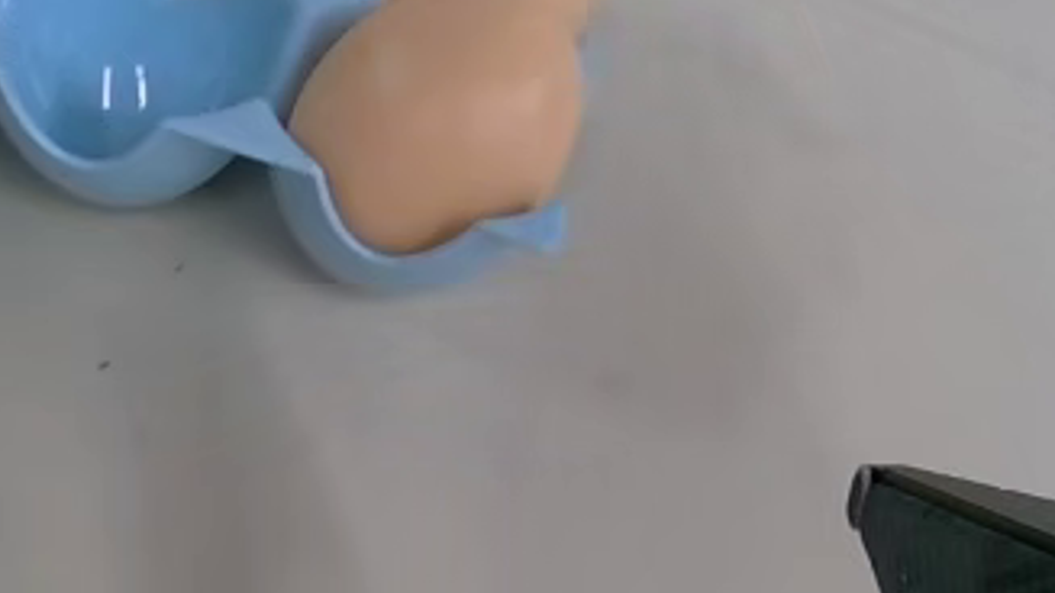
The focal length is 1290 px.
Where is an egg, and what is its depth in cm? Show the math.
Pixel: (440, 114)
Opposite edges: (319, 160), (575, 61)
Size in pixels = √((575 - 319)² + (160 - 61)²) = 274 px
Actual size ≈ 3.8 cm
Depth = focal length × actual size / size in pixels = 1290 × 3.8 / 274 = 17.9 cm
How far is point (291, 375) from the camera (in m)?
0.189
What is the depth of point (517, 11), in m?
0.173
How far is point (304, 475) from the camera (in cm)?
17.7
